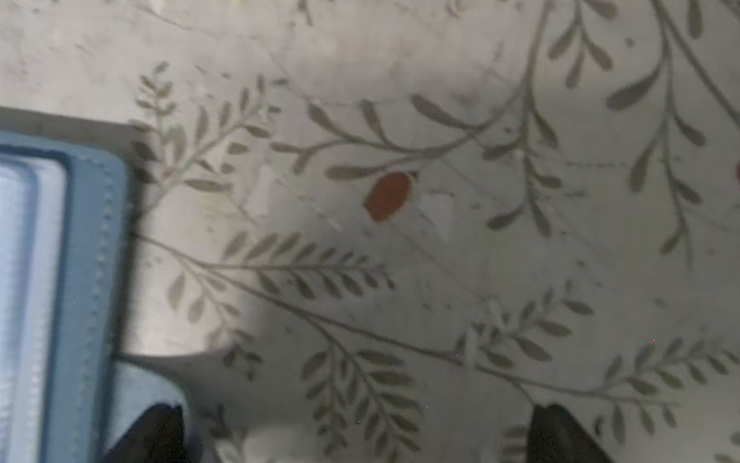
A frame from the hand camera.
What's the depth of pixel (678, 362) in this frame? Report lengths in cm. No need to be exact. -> 12 centimetres.
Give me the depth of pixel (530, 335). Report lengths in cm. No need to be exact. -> 12 centimetres.
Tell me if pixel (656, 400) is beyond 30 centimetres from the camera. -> No.
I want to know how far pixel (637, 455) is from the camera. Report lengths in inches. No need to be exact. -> 5 inches.
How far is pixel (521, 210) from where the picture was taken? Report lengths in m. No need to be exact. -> 0.11 metres.
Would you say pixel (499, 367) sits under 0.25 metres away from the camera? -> Yes.
